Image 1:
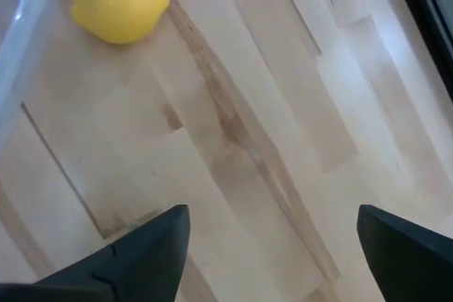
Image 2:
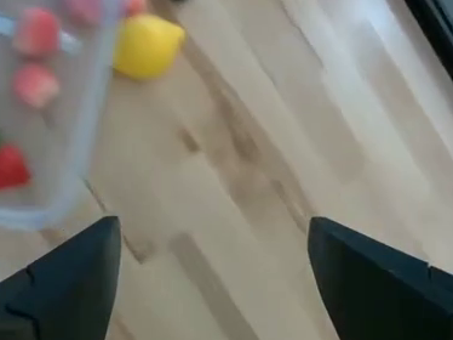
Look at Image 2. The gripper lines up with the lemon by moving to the left.
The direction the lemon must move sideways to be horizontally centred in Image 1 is right.
